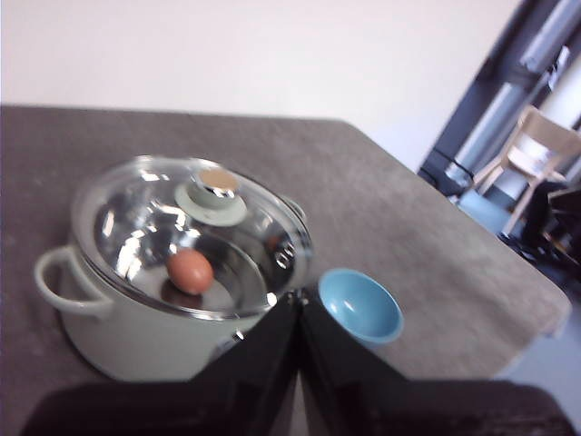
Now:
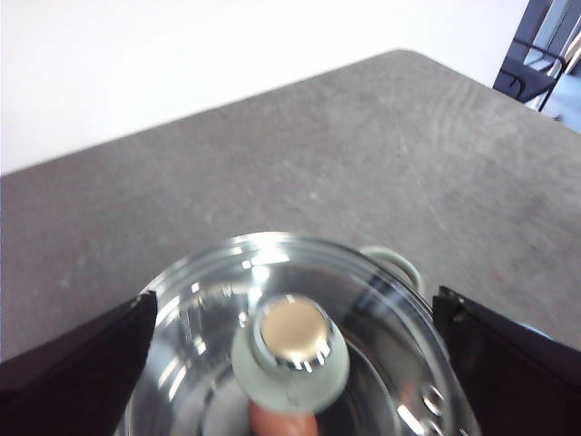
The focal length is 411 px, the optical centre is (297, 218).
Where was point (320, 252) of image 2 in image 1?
[244, 182]
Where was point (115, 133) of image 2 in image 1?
[102, 103]
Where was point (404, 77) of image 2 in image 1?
[339, 137]
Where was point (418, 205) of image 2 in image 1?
[324, 212]
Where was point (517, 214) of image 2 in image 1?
[393, 236]
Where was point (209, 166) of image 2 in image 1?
[172, 145]
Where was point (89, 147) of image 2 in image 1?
[78, 106]
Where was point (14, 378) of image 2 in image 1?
on the gripper
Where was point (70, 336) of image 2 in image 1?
on the gripper
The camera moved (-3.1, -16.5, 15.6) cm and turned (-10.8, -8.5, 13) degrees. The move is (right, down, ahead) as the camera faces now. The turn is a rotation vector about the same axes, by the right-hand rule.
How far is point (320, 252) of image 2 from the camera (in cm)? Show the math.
In image 1: (244, 182)
Lens distortion: small
With the camera's turn undone = (244, 182) rotated by (10.8, 8.5, -13) degrees = (288, 109)
Disparity in y = 109 - 252 = -143 px
Pixels from centre = 109 - 218 = -109 px
Depth = (focal length × move down - pixels from centre × move ahead) / disparity = (411 × (-16.5) - (-109) × 15.6) / (-143) = (-6781.5 - (-1700.4)) / (-143) = -5081.1 / (-143) = 35.5 cm
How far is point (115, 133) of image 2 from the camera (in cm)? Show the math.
In image 1: (102, 103)
Lens distortion: small
With the camera's turn undone = (102, 103) rotated by (10.8, 8.5, -13) degrees = (134, 66)
Disparity in y = 66 - 133 = -67 px
Pixels from centre = 66 - 218 = -152 px
Depth = (focal length × move down - pixels from centre × move ahead) / disparity = (411 × (-16.5) - (-152) × 15.6) / (-67) = (-6781.5 - (-2371.2)) / (-67) = -4410.3 / (-67) = 65.8 cm
